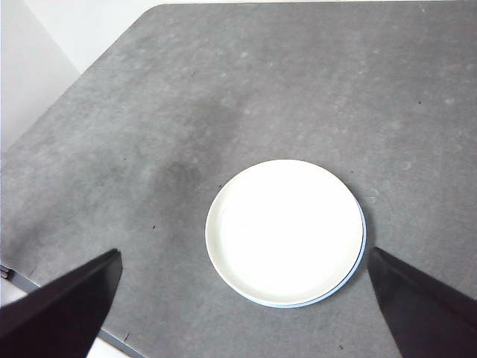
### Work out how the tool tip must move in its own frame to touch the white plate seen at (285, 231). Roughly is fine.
Right by 6 centimetres, down by 16 centimetres and forward by 30 centimetres.

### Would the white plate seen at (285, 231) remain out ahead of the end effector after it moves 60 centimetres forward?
Nope.

